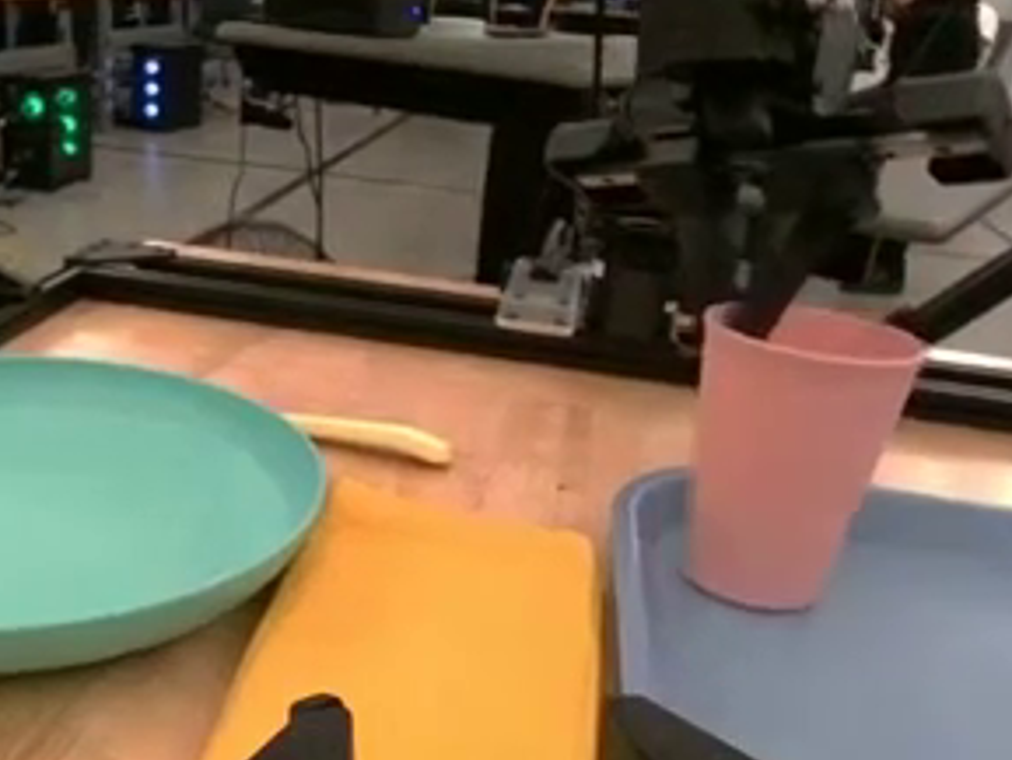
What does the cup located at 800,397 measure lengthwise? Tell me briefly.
The physical length of the cup located at 800,397 comes to roughly 11.8 centimetres.
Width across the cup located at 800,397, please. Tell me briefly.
The breadth of the cup located at 800,397 is about 6.4 centimetres.
